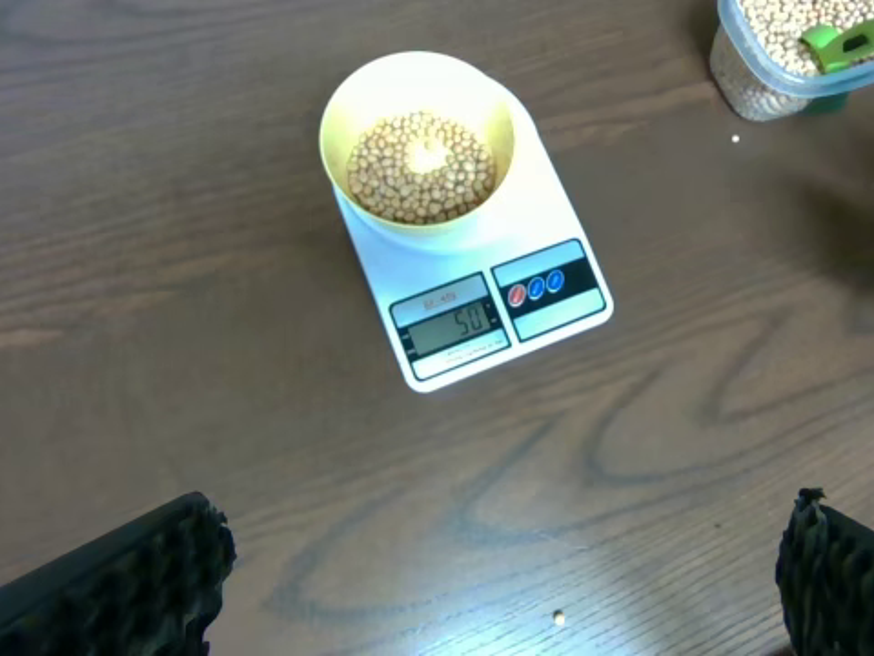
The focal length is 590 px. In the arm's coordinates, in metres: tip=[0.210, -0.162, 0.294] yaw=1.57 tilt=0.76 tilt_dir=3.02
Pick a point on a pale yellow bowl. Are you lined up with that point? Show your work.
Pale yellow bowl: pixel (406, 82)
Spot straight below the gripper: (457, 514)
Error right in the picture ≈ -0.044 m
Error up in the picture ≈ 0.267 m
Picture right, in the arm's axes = (cos(yaw), sin(yaw)) = (cos(1.57), sin(1.57)) = (0.001, 1.000)
Picture up, in the arm's axes = (-sin(yaw), cos(yaw)) = (-1.000, 0.001)
Move = error right * picture right + error up * picture up = -0.044 * (0.001, 1.000) + 0.267 * (-1.000, 0.001) = (-0.267, -0.044) m
Goal = tip + move = (0.210, -0.162) + (-0.267, -0.044) = (-0.057, -0.206) m
Distance to move = sqrt((-0.267)^2 + (-0.044)^2) = 0.271 m
Lined up (within 0.02 m)? 0.271 >= 0.02, so no
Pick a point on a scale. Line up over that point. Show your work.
Scale: pixel (488, 290)
Spot straight below the gripper: (457, 514)
Error right in the picture ≈ 0.016 m
Error up in the picture ≈ 0.146 m
Picture right, in the arm's axes = (cos(yaw), sin(yaw)) = (cos(1.57), sin(1.57)) = (0.001, 1.000)
Picture up, in the arm's axes = (-sin(yaw), cos(yaw)) = (-1.000, 0.001)
Move = error right * picture right + error up * picture up = 0.016 * (0.001, 1.000) + 0.146 * (-1.000, 0.001) = (-0.146, 0.016) m
Goal = tip + move = (0.210, -0.162) + (-0.146, 0.016) = (0.064, -0.146) m
Distance to move = sqrt((-0.146)^2 + 0.016^2) = 0.147 m
Lined up before moving (within 0.02 m)? 0.147 >= 0.02, so no
